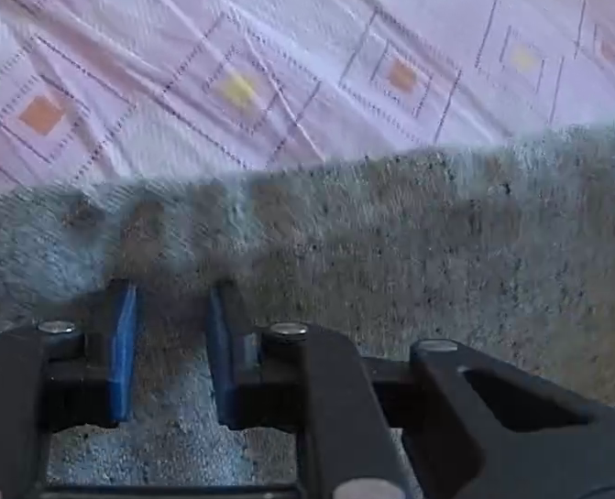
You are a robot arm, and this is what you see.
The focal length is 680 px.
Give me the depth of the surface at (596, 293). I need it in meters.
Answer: 0.193 m.
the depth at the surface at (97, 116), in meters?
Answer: 0.181 m.
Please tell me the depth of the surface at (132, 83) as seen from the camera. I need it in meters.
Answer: 0.187 m.
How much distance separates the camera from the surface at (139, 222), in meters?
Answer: 0.148 m.
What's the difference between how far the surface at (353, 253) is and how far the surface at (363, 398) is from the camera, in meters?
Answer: 0.079 m.
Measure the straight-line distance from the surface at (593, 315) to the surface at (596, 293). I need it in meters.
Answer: 0.006 m.
